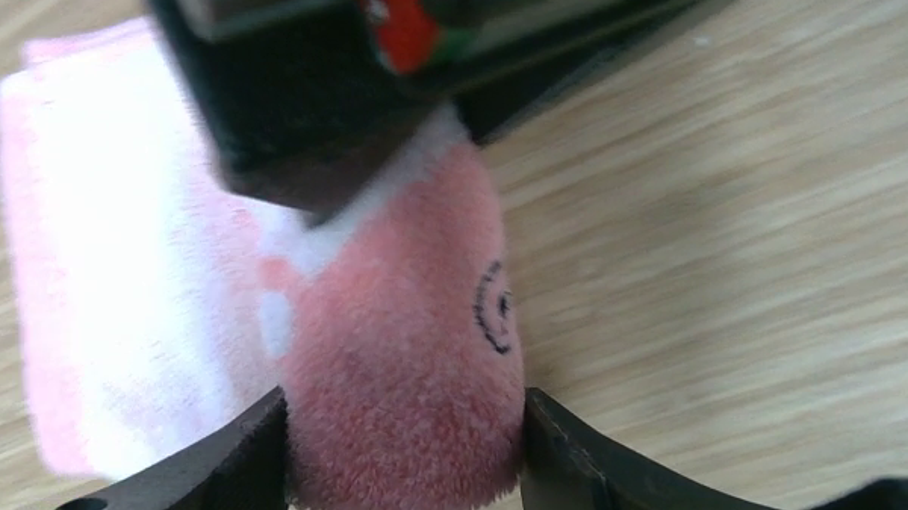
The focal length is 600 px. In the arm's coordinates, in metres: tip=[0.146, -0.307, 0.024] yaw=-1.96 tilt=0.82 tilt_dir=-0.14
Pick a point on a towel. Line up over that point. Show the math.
Towel: pixel (176, 298)
Spot straight below the gripper: (411, 404)
Error right in the picture: about -0.063 m
Error up in the picture: about 0.026 m
Picture right, in the arm's axes = (cos(yaw), sin(yaw)) = (cos(-1.96), sin(-1.96)) = (-0.379, -0.925)
Picture up, in the arm's axes = (-sin(yaw), cos(yaw)) = (0.925, -0.379)
Move = error right * picture right + error up * picture up = -0.063 * (-0.379, -0.925) + 0.026 * (0.925, -0.379) = (0.048, 0.048) m
Goal = tip + move = (0.146, -0.307) + (0.048, 0.048) = (0.194, -0.259) m
Length of the move = sqrt(0.048^2 + 0.048^2) = 0.068 m
Lined up already (within 0.02 m)? 0.068 >= 0.02, so no
